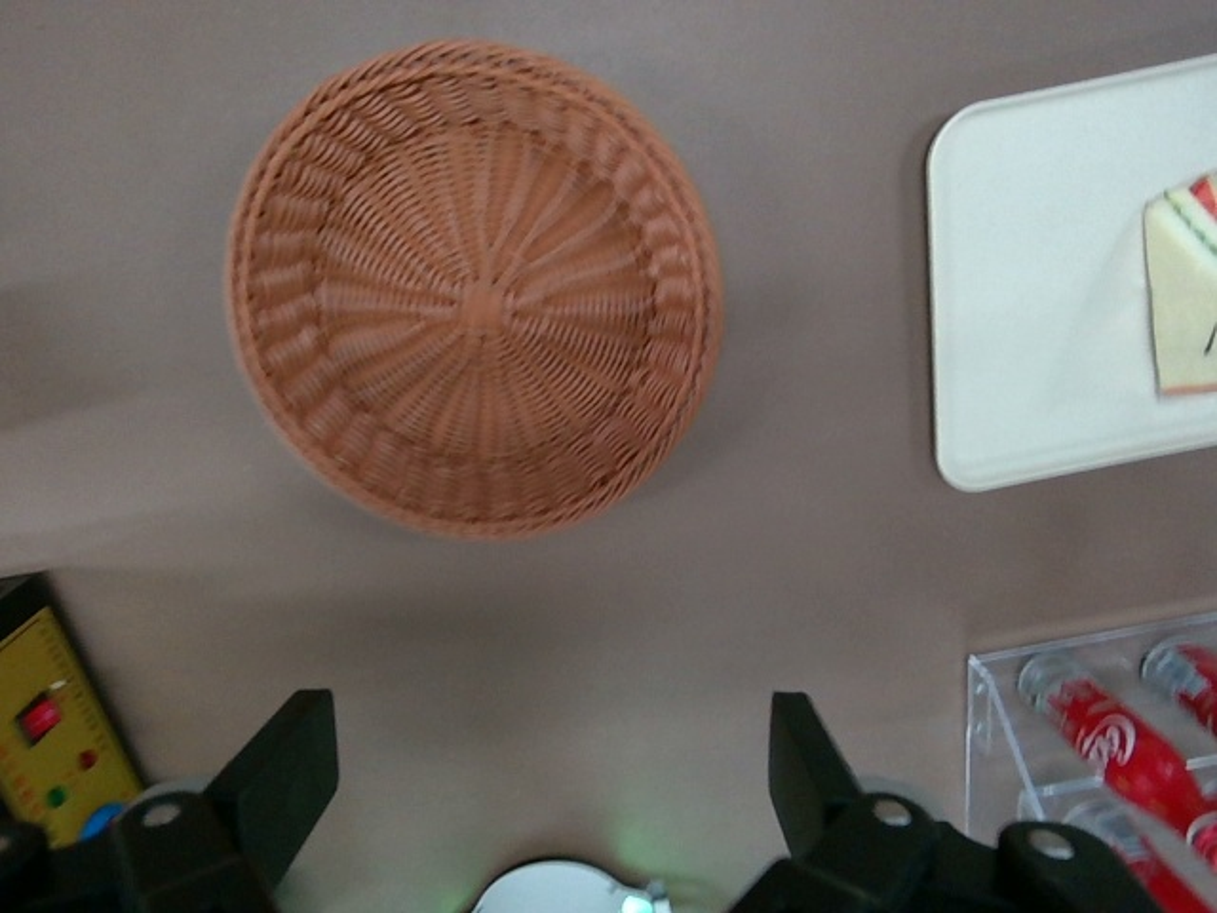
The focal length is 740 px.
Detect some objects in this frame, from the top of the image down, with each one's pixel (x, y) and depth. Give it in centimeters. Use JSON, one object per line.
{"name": "brown wicker basket", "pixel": [474, 288], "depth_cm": 47.3}
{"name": "white rectangular tray", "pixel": [1043, 333], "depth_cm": 51.9}
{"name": "red soda bottle", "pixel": [1130, 756], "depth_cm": 50.6}
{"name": "clear acrylic container", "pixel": [1018, 763], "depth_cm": 57.0}
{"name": "yellow black control box", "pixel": [65, 767], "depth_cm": 53.3}

